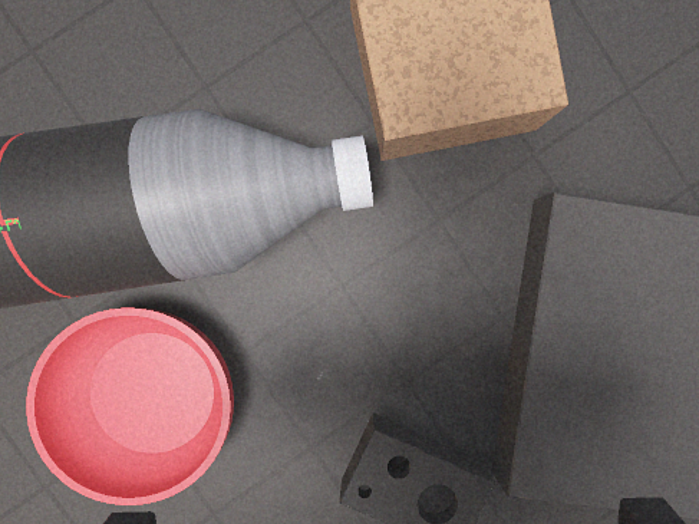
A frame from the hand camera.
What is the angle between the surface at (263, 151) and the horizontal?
38°
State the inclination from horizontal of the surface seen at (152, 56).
0°
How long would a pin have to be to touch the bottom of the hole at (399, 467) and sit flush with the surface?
0.6 in
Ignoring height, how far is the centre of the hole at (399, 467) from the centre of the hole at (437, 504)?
1.0 in
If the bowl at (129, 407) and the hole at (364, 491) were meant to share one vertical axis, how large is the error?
4.4 in
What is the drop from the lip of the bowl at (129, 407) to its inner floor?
0.9 in
